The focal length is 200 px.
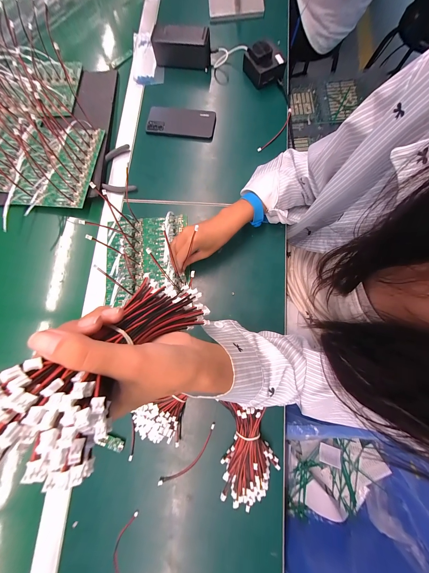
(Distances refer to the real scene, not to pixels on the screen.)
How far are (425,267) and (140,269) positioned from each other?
0.401 meters

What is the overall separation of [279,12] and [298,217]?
1.842 ft

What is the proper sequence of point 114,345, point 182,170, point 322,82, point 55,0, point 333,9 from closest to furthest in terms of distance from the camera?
point 114,345 < point 182,170 < point 55,0 < point 333,9 < point 322,82

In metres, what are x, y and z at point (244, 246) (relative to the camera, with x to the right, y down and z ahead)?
(0.061, -0.080, 0.412)

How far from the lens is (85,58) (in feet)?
2.155

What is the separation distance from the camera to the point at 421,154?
0.176m

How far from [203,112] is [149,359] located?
55.9 cm

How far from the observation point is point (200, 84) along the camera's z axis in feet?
1.641

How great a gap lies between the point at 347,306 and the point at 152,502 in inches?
17.04

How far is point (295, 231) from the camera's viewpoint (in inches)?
16.57

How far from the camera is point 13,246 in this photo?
76.3 centimetres

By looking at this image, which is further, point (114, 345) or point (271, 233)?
point (271, 233)

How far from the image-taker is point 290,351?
272 millimetres

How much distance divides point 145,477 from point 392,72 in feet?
5.696

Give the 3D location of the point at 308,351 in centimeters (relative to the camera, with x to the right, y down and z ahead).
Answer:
(12.9, 8.9, 28.0)

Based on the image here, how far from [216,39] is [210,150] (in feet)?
1.193

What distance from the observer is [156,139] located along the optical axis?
459 mm

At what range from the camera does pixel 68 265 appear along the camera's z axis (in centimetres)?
42.0

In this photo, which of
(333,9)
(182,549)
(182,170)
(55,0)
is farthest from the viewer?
(333,9)

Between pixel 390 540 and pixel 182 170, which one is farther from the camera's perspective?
pixel 390 540

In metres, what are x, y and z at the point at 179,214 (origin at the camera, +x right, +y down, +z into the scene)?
(-0.073, -0.152, 0.428)

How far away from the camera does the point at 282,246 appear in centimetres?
40.4

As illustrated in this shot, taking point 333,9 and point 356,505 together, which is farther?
point 333,9
